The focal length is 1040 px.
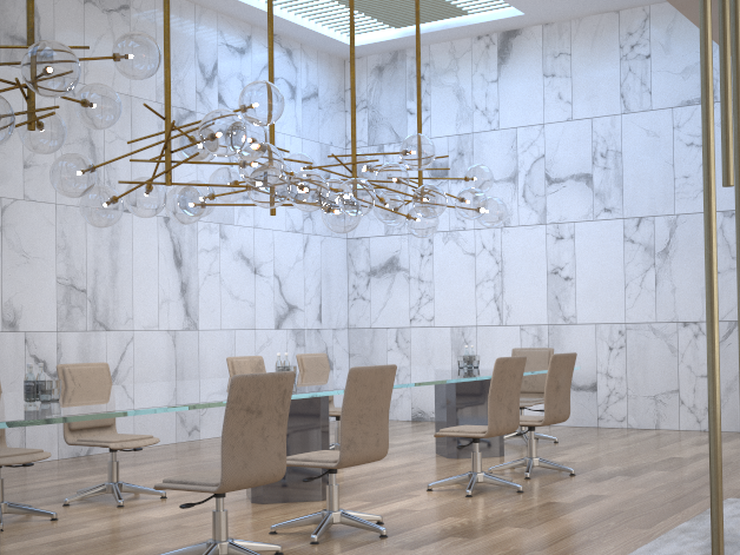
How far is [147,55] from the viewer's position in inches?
244

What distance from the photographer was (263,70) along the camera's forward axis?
43.3 ft

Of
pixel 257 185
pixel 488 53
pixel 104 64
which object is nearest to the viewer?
pixel 257 185

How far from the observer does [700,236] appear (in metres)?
11.9

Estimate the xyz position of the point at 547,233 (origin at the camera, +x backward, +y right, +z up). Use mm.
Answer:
(-12904, 2202, 540)

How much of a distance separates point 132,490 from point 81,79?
4865 millimetres

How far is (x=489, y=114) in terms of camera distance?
1342 cm

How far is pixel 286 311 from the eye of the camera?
527 inches

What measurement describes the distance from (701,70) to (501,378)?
223 inches

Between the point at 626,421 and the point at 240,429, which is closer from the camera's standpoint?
the point at 240,429

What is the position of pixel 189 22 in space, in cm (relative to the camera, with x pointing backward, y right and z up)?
(-1211, -206, 290)

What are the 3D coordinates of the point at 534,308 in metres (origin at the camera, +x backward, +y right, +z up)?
(-12.97, 2.05, -0.38)

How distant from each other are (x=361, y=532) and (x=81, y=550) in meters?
1.59

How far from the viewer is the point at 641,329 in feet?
40.0

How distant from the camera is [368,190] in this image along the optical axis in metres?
7.53

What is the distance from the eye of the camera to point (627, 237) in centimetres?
1233

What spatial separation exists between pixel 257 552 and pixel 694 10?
11.6 ft

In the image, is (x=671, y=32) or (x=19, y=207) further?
(x=671, y=32)

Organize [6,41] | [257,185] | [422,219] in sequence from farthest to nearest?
[6,41], [422,219], [257,185]

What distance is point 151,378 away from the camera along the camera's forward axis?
1136cm

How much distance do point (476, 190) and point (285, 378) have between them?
155 inches

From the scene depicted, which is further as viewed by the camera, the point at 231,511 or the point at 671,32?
the point at 671,32

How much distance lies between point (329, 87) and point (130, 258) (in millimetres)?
4446
